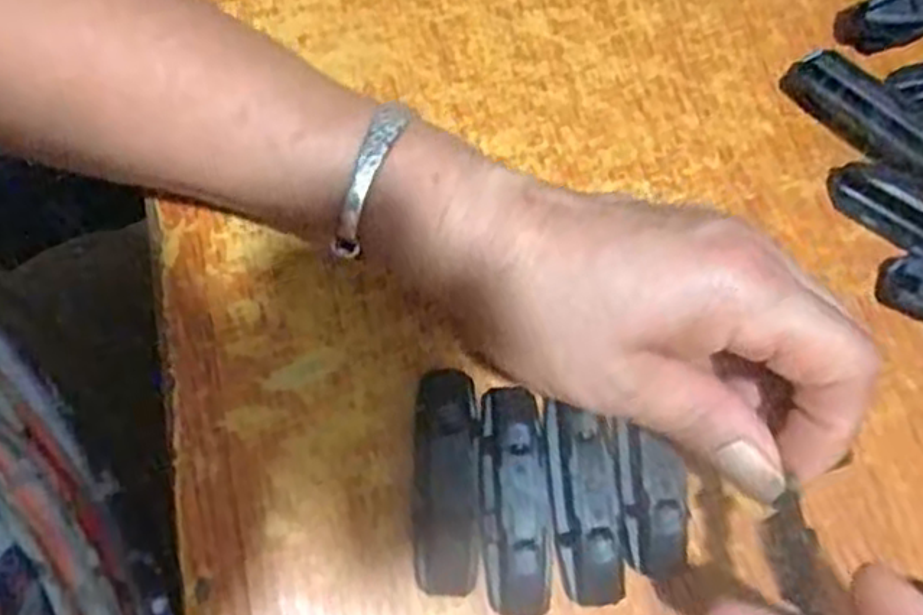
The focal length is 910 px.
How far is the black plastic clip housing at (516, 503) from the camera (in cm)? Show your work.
Edge pixels: (511, 387), (518, 614)
Real span ≈ 7.9 cm
Span in pixels = √((518 - 511)² + (614 - 387)²) = 227 px
Distance from the camera = focal length × real span / span in pixels = 910 × 7.9 / 227 = 31.7 cm
